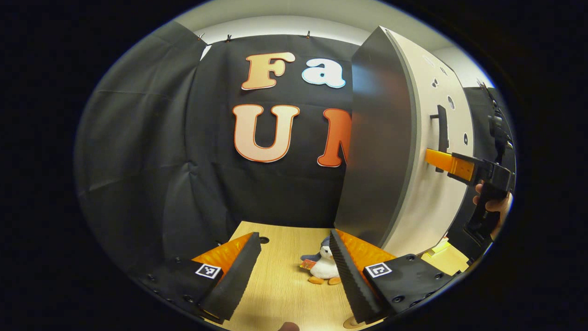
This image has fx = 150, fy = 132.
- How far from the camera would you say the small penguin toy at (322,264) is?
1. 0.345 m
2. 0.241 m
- 1. 0.345 m
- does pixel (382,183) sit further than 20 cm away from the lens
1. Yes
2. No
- 1. Yes
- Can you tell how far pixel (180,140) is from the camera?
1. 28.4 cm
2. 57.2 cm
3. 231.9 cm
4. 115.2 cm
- 2. 57.2 cm
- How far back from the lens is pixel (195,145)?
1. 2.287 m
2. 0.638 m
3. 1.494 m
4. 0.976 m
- 2. 0.638 m
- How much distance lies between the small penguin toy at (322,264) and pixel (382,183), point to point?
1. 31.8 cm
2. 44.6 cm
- 1. 31.8 cm
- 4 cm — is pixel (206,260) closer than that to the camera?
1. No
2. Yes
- 1. No
